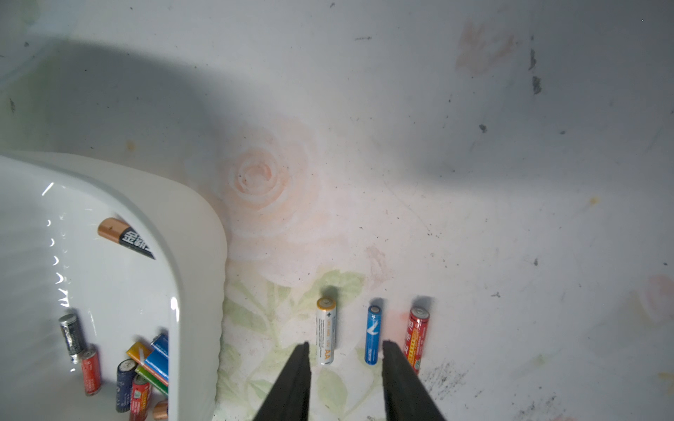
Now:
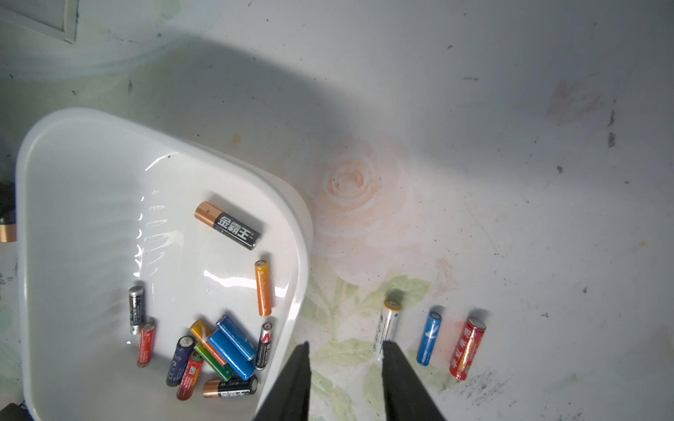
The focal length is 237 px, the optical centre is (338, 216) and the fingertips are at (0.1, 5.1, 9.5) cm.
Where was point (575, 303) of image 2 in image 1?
[527, 278]
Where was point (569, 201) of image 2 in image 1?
[500, 163]
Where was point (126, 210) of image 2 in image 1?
[34, 238]
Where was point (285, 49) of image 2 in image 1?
[157, 39]
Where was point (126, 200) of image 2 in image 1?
[30, 227]
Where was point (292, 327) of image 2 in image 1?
[193, 340]
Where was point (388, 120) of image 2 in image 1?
[282, 101]
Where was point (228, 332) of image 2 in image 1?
[164, 351]
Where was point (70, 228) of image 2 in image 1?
out of view
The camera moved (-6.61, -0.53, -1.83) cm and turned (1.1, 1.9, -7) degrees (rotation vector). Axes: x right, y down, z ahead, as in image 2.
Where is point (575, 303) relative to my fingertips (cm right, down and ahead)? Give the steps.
Match in image 1: (527, 278)
Lens distortion: small
Without the rotation = (527, 278) rotated by (-1.1, -1.9, 7) degrees = (507, 303)
Shift in x = 507 - 575 = -68 px
Pixels from centre = 507 - 338 = 169 px
Depth = (focal length * move right - pixels from centre * move ahead) / shift = (237 * (-6.61) - 169 * (-1.83)) / (-68) = (-1566.57 - (-309.27)) / (-68) = -1257.3 / (-68) = 18.5 cm
Right of the camera ≈ 18.5 cm
Down from the camera ≈ 6.4 cm
Offset = (right, down, depth) - fingertips = (18.5, 6.4, 18.5) - (0.1, 5.1, 9.5) = (18.4, 1.3, 9.0) cm
If I closed now, would that point be between the fingertips? no
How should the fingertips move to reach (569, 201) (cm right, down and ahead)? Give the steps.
Match in image 1: (500, 163)
Lens distortion: small
Without the rotation = (500, 163) rotated by (-1.1, -1.9, 7) degrees = (493, 188)
Shift in x = 493 - 569 = -76 px
Pixels from centre = 493 - 338 = 155 px
Depth = (focal length * move right - pixels from centre * move ahead) / shift = (237 * (-6.61) - 155 * (-1.83)) / (-76) = (-1566.57 - (-283.65)) / (-76) = -1282.92 / (-76) = 16.9 cm
Right of the camera = (x - centre x) * depth / focal length = (569 - 338) * 16.9 / 237 = 16.5 cm
Down from the camera = (y - centre y) * depth / focal length = (201 - 216) * 16.9 / 237 = -1.1 cm
Offset = (right, down, depth) - fingertips = (16.5, -1.1, 16.9) - (0.1, 5.1, 9.5) = (16.4, -6.2, 7.4) cm
If I closed now, would that point be between the fingertips? no
